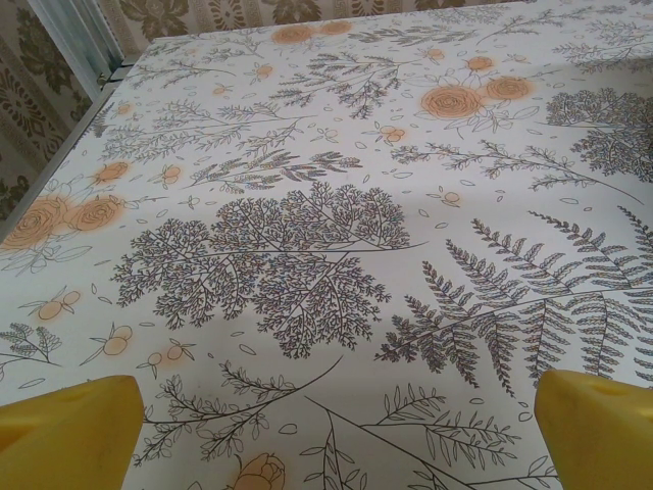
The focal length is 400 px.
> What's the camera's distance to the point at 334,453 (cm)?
Approx. 14.4 cm
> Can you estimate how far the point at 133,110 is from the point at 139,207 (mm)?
Approx. 122 mm
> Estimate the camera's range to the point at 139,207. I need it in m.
Approx. 0.241 m
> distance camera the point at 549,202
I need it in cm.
Approx. 20.6 cm
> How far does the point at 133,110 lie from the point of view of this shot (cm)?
Approx. 31.7 cm
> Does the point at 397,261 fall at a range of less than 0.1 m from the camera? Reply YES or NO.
NO
